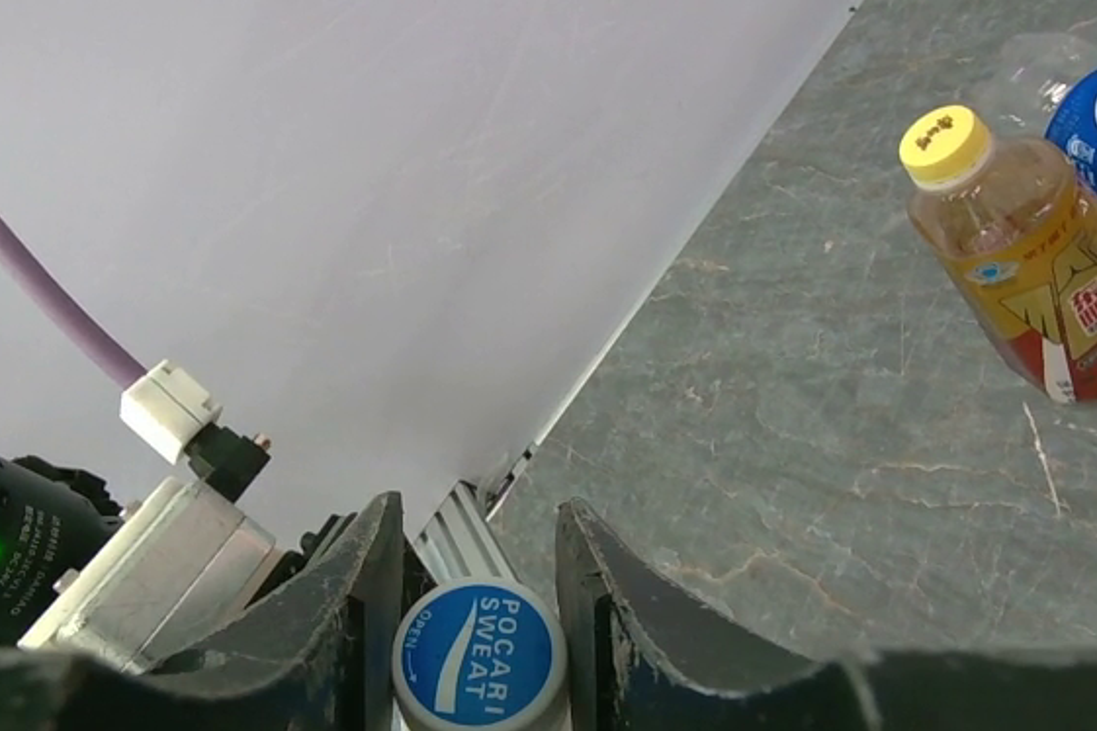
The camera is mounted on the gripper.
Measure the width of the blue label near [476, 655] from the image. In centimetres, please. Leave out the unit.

2.4

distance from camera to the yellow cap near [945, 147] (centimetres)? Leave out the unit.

30.3

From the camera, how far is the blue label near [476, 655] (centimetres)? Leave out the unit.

12.2

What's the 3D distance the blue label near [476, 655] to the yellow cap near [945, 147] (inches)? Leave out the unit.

11.7

